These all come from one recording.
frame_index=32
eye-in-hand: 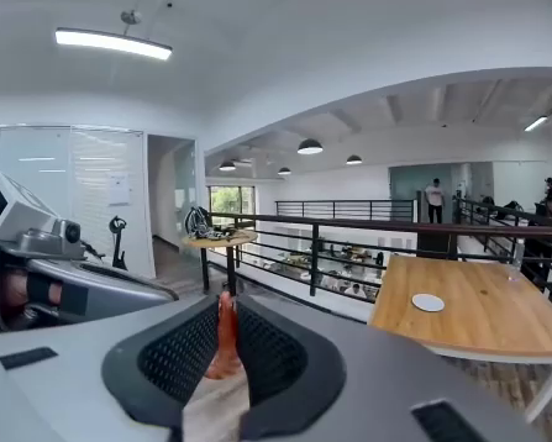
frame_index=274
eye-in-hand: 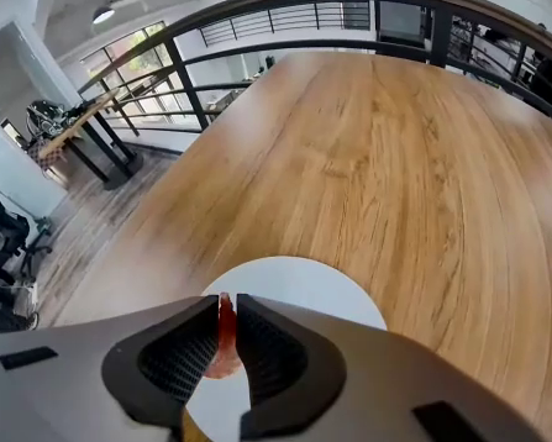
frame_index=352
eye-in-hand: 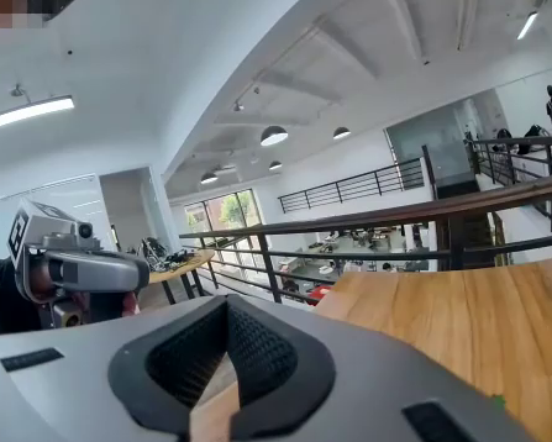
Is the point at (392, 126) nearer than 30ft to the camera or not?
yes

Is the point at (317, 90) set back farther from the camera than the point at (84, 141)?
yes

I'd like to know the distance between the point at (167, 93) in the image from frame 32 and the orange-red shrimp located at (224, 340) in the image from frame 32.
about 11.3ft

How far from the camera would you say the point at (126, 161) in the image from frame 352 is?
about 7.1ft

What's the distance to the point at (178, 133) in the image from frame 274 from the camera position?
about 4.7ft

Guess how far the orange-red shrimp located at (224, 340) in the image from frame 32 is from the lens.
about 0.3ft

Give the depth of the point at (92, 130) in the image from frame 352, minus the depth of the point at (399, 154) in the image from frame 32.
-11.3ft

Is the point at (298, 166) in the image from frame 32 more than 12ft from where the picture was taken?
yes

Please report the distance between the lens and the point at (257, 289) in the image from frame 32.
about 7.7ft

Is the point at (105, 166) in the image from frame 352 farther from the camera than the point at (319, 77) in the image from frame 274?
yes

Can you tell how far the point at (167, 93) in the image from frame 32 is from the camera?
about 7.3ft

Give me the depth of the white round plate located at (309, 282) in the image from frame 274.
about 0.5ft

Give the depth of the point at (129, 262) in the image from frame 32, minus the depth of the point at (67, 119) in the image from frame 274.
4.4ft

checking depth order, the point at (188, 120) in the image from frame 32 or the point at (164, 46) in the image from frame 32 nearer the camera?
the point at (164, 46) in the image from frame 32

